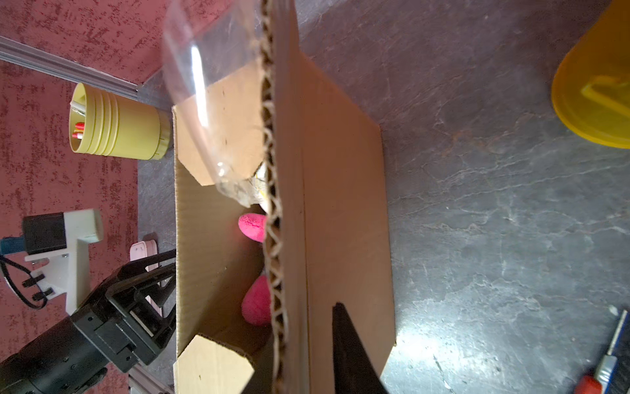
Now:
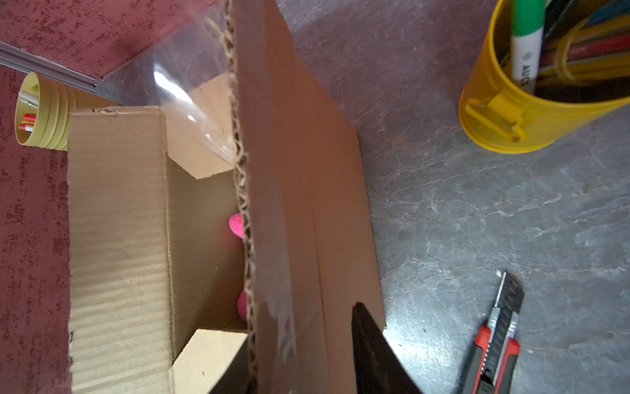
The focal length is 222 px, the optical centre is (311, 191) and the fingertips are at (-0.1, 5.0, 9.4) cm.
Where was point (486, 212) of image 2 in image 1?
[594, 227]
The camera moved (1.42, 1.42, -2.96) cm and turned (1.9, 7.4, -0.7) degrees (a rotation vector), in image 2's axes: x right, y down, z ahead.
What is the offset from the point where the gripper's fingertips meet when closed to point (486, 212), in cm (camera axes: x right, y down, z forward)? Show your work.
Same point in image 1: (594, 227)
Lens distortion: small
With the camera's turn undone = (594, 227) rotated by (-1.9, -7.4, 0.7) degrees = (530, 232)
Disparity in x = 530 - 486 = 44 px
Pixels from centre = 530 - 311 = 219 px
Depth = (focal length * move right - pixels from centre * move ahead) / disparity = (222 * 1.42 - 219 * (-2.96)) / 44 = (315.24 - (-648.24)) / 44 = 963.48 / 44 = 21.9 cm
Right of the camera ≈ 17.4 cm
Down from the camera ≈ 1.9 cm
Offset = (right, down, depth) - fingertips = (17.4, 1.9, 21.9) - (-0.1, 5.0, 9.4) = (17.5, -3.1, 12.5) cm
Between the fingers? no
